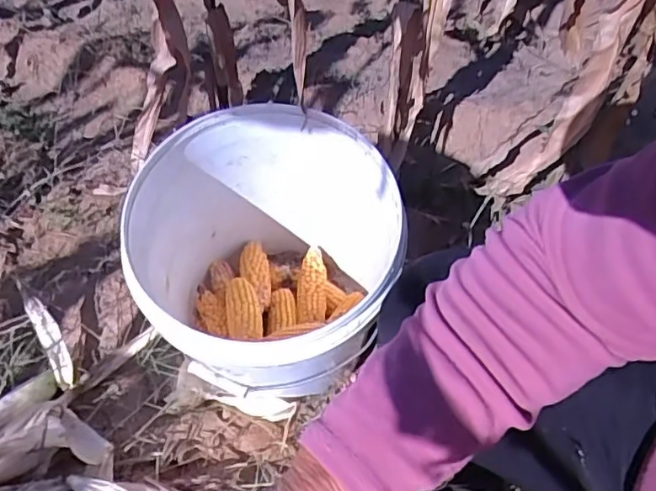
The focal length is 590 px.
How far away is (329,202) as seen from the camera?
892 millimetres

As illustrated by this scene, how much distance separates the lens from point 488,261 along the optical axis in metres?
0.36

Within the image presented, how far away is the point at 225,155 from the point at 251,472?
0.43 meters

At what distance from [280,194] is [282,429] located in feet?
1.13

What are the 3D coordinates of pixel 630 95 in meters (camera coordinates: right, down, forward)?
(0.557, -0.277, 1.078)

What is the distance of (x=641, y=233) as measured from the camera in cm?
27.8

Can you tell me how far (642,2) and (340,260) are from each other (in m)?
0.59

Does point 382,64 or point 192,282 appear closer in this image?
point 192,282

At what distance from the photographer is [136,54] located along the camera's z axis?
1462 millimetres

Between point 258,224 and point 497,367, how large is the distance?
606mm

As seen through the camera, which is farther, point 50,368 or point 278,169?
point 50,368

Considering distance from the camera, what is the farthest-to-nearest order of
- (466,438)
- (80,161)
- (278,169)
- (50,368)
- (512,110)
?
(512,110)
(80,161)
(50,368)
(278,169)
(466,438)

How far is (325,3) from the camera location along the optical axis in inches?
73.73

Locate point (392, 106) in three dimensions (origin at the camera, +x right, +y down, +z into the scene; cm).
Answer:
(12.0, -25.8, 108.5)

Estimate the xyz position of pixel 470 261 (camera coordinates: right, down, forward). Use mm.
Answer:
(89, 10, 367)

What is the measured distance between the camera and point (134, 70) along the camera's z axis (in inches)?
56.38

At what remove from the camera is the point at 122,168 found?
1.24 metres

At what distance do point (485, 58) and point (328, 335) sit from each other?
1393 millimetres

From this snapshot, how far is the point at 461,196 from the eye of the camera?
1.18m

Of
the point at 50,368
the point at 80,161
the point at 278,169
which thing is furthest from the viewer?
the point at 80,161

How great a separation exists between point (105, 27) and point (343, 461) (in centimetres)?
152.4

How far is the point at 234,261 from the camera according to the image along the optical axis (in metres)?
0.94

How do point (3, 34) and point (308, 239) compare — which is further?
point (3, 34)
